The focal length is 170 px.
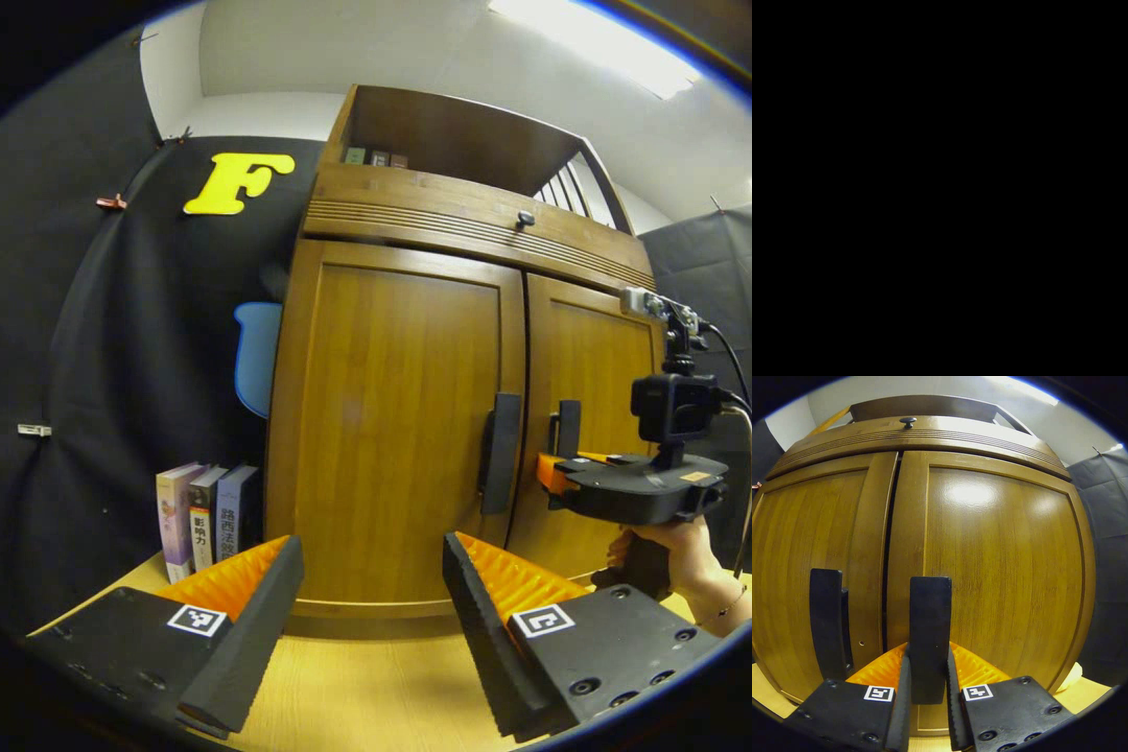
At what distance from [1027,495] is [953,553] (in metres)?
0.132

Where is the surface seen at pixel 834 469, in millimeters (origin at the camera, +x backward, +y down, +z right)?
(-157, -146, -137)

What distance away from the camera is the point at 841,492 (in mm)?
154

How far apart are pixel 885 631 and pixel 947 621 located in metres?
0.075

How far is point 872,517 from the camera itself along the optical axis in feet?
0.507

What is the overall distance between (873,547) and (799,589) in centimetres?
10.3

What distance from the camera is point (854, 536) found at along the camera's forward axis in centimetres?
15.0

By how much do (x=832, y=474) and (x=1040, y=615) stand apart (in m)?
0.323

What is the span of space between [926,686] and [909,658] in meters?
0.031

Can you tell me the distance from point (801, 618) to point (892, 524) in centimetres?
15.7

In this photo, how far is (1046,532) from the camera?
16.9cm

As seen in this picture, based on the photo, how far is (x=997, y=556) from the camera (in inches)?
6.27

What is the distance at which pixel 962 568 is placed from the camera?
15.5 cm

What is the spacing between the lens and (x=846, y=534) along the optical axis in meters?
0.149

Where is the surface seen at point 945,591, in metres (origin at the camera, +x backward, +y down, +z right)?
(-0.108, 0.021, 0.004)

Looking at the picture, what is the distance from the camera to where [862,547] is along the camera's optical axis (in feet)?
0.490

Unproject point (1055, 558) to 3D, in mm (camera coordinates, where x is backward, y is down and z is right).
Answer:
(-165, -8, 139)

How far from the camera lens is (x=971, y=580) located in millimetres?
154
